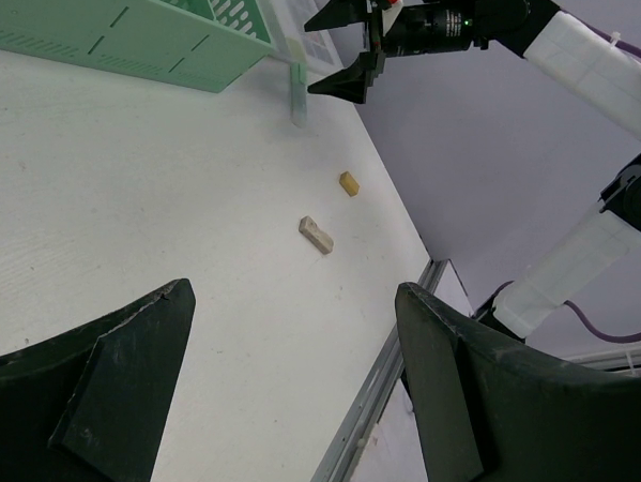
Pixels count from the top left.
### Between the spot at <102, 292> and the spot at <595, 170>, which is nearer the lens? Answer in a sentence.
I'd say the spot at <102, 292>.

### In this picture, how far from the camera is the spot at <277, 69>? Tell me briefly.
599 millimetres, roughly.

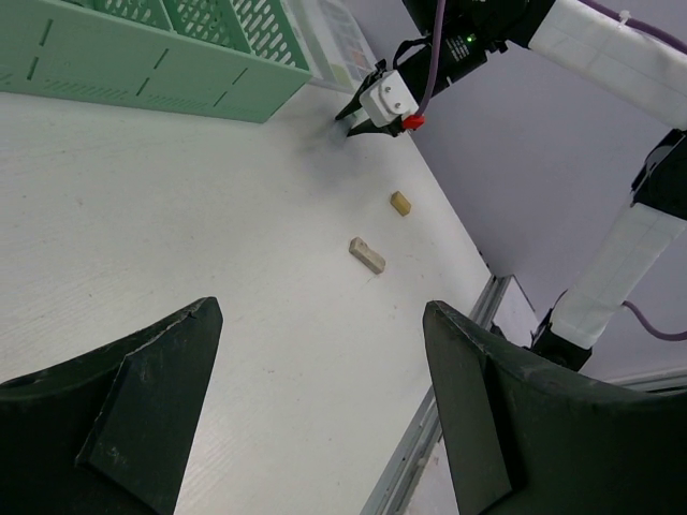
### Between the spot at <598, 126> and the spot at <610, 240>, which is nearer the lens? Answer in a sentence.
I'd say the spot at <610, 240>.

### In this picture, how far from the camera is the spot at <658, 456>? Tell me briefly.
45 millimetres, roughly.

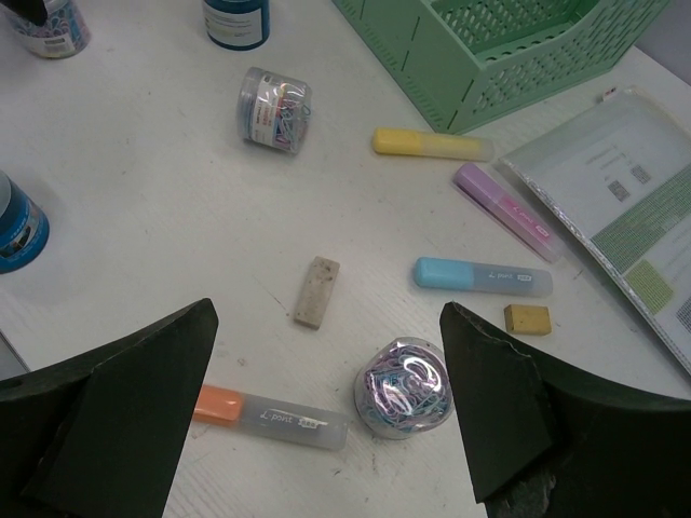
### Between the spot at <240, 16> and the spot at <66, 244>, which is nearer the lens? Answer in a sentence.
I'd say the spot at <66, 244>.

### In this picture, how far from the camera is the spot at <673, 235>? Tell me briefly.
390 millimetres, roughly.

